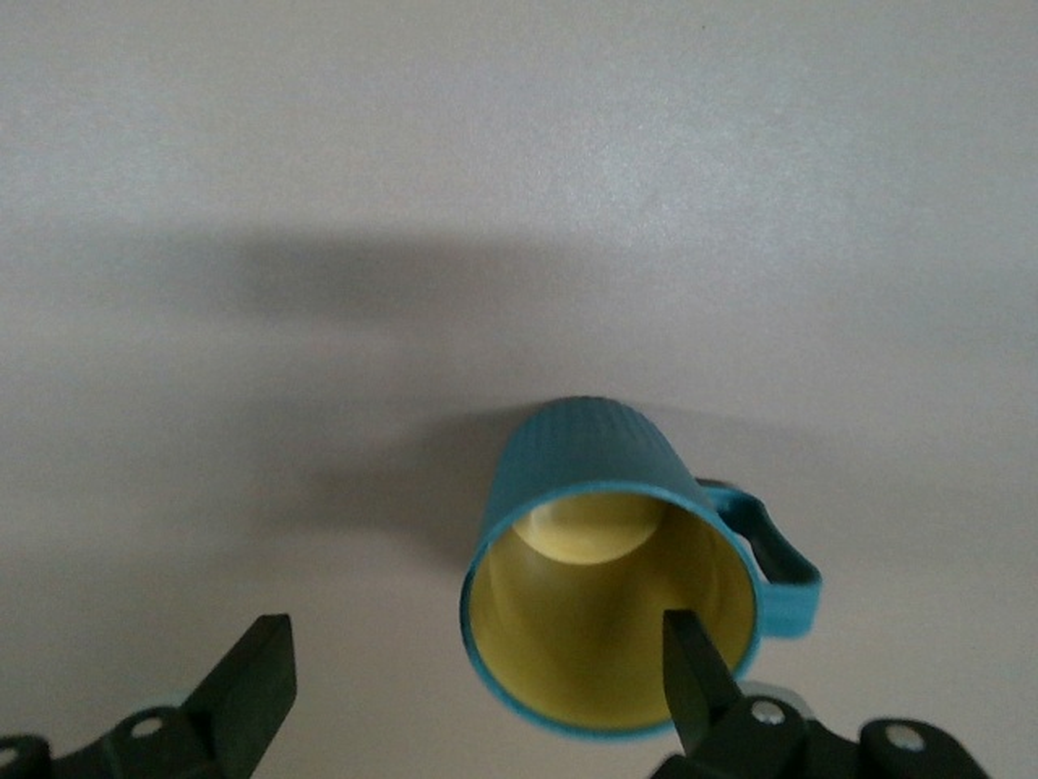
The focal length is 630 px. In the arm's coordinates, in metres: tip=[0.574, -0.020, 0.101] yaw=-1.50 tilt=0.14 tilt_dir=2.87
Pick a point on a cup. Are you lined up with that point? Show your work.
Cup: at (604, 536)
Spot straight below the gripper: (487, 585)
Offset right in the image ≈ 0.041 m
Offset up in the image ≈ -0.022 m, ignoring height (the point only appears above the landing spot because of the viewpoint)
Image right, in the arm's axes = (cos(yaw), sin(yaw)) = (cos(-1.50), sin(-1.50)) = (0.071, -0.997)
Image up, in the arm's axes = (-sin(yaw), cos(yaw)) = (0.997, 0.071)
Move = offset right · image right + offset up · image up = 0.041 · (0.071, -0.997) + (-0.022) · (0.997, 0.071) = (-0.019, -0.042) m
Goal = tip + move = (0.574, -0.020) + (-0.019, -0.042) = (0.555, -0.062) m
Distance to move = √((-0.019)² + (-0.042)²) = 0.046 m
Lined up (within 0.02 m)? 0.046 ≥ 0.02, so no
